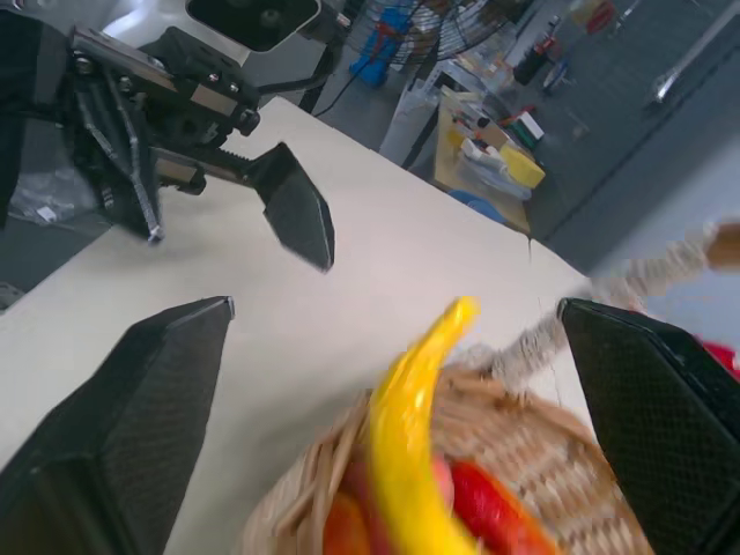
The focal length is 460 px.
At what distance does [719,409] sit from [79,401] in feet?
0.280

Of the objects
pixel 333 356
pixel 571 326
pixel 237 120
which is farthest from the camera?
pixel 333 356

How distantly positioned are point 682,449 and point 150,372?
0.076 m

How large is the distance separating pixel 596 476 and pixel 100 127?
0.280m

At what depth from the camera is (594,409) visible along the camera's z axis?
8.9 centimetres

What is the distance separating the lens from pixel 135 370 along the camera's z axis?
6.3 centimetres

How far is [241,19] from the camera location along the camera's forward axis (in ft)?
0.569

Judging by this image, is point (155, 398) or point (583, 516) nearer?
point (155, 398)

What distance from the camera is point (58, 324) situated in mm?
231

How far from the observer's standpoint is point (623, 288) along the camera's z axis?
0.183m

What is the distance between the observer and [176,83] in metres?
0.166

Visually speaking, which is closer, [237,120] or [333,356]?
[237,120]

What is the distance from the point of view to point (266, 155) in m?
0.192

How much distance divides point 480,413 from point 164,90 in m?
0.208

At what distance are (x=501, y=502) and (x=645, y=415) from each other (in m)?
0.179

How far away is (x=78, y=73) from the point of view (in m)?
0.134

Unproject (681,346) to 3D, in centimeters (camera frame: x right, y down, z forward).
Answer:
(5.0, 1.1, 7.1)

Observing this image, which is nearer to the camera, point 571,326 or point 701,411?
point 701,411

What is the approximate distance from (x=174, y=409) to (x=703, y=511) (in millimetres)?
76

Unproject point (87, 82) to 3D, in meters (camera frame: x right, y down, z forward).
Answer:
(-0.084, -0.059, 0.136)

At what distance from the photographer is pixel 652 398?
7.1cm

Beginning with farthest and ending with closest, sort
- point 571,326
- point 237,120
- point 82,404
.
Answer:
1. point 237,120
2. point 571,326
3. point 82,404

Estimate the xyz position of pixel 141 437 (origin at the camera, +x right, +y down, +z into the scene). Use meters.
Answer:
(-0.030, 0.022, 0.061)
